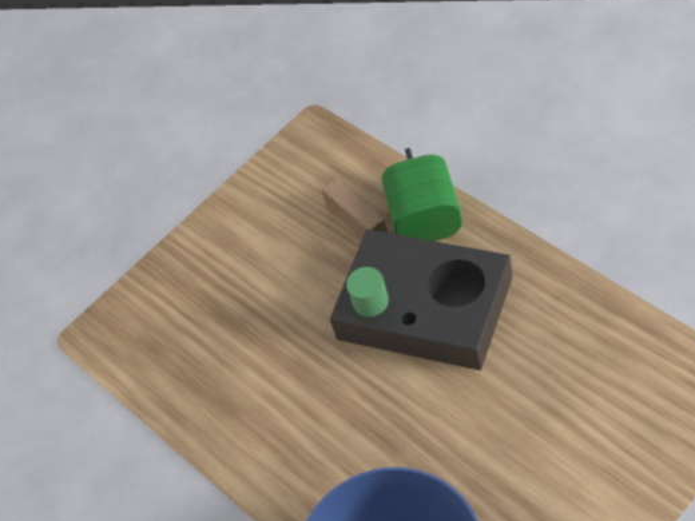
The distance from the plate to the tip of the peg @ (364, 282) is 22 mm.
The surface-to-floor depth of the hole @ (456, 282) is 21 mm.
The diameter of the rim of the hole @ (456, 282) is 37 mm.
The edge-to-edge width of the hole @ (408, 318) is 10 mm.
